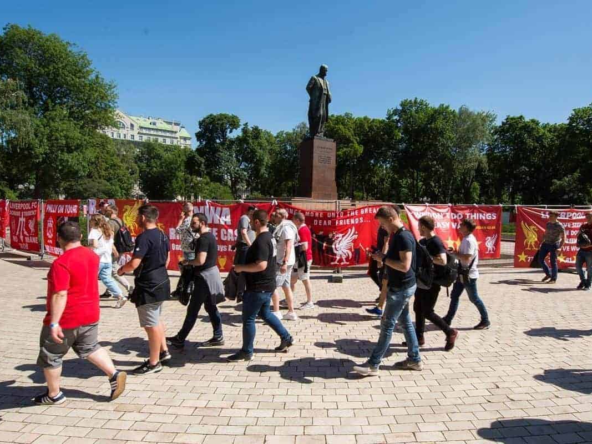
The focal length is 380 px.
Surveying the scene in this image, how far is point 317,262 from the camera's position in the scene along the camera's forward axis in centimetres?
982

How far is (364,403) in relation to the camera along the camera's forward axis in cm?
363

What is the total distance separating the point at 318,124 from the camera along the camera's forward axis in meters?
15.5

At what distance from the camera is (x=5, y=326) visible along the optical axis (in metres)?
5.95

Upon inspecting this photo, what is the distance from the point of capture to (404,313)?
13.6 feet

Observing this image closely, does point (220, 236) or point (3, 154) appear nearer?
point (220, 236)

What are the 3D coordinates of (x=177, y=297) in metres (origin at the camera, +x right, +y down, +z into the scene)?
(-1.51, 0.96, 4.87)

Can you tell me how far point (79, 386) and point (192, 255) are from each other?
202 cm

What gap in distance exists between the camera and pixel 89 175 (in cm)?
4379

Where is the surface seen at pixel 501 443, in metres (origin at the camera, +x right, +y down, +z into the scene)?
(1.63, 1.75, 2.98)

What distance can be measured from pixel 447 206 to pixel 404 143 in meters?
39.3

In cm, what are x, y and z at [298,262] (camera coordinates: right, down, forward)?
(4, 73, 687)

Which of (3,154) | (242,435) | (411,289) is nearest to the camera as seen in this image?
(242,435)

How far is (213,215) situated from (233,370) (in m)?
6.05

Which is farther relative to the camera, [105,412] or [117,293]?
[117,293]

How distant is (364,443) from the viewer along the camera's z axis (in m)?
2.99

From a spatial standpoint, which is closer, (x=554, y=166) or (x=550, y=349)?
(x=550, y=349)

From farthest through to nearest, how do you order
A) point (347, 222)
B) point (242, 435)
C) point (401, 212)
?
point (401, 212) > point (347, 222) > point (242, 435)

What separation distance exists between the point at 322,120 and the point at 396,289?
12.6 meters

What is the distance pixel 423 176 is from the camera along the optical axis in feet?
157

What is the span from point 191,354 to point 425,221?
11.2ft

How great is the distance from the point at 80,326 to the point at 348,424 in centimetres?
250

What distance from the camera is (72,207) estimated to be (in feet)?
38.6
